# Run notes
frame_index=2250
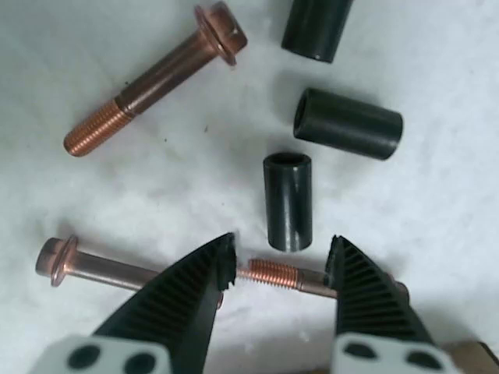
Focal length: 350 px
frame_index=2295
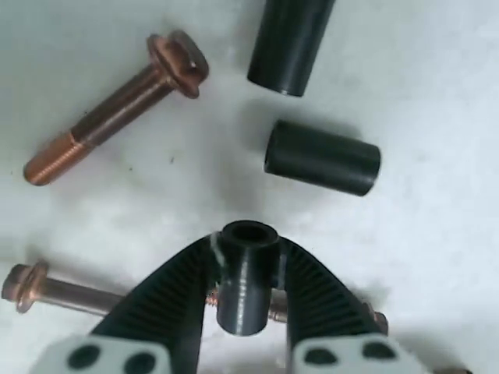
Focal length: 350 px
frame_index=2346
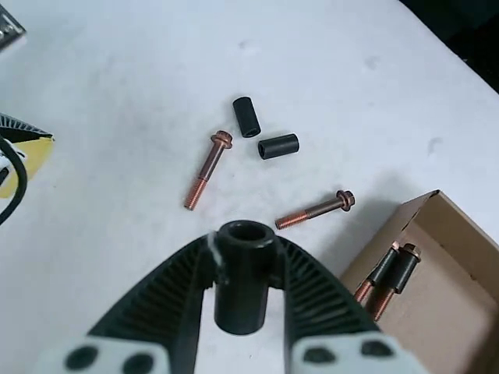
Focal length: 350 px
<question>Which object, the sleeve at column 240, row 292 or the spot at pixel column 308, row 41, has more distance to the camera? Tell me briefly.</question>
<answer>Farther: the spot at pixel column 308, row 41</answer>
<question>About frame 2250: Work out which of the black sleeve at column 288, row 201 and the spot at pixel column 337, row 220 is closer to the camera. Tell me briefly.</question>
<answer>Pretty sure it's the black sleeve at column 288, row 201.</answer>
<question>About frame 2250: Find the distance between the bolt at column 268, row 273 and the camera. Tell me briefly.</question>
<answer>Maybe 14.7 centimeters.</answer>
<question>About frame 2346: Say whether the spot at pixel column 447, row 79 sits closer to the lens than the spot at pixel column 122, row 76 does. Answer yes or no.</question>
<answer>no</answer>
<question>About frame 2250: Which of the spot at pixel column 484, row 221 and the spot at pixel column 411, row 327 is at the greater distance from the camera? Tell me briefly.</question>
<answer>The spot at pixel column 484, row 221, it's more distant.</answer>
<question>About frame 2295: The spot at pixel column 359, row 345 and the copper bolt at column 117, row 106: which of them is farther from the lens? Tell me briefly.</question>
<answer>That's the copper bolt at column 117, row 106.</answer>
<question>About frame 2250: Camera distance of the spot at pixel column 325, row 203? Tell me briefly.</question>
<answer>Looks like 14.8 centimeters.</answer>
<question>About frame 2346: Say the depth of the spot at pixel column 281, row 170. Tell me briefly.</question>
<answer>32.6 centimeters, roughly.</answer>
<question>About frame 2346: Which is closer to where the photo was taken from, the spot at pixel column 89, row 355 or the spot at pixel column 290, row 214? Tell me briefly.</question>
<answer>Going with the spot at pixel column 89, row 355.</answer>
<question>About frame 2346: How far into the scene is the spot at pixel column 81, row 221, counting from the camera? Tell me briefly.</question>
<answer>Close to 27.7 centimeters.</answer>
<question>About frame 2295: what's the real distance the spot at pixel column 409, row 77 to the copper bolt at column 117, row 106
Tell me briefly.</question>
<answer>About 8.8 centimeters, straight-line.</answer>
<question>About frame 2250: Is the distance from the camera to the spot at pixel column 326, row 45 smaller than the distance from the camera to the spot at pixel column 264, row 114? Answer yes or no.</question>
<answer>yes</answer>
